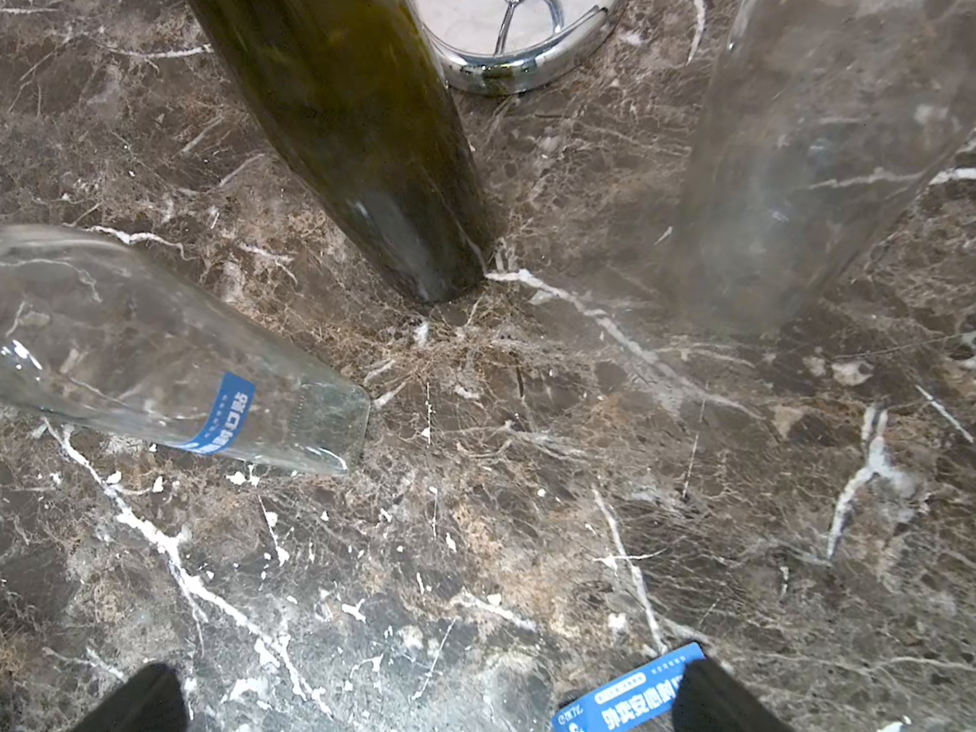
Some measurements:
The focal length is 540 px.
How far ahead along the tool axis is the label from the TCP in centimeters? Roughly is fine. Digits only.
Answer: 12
To grab the label, do I steer left or right?
Answer: left
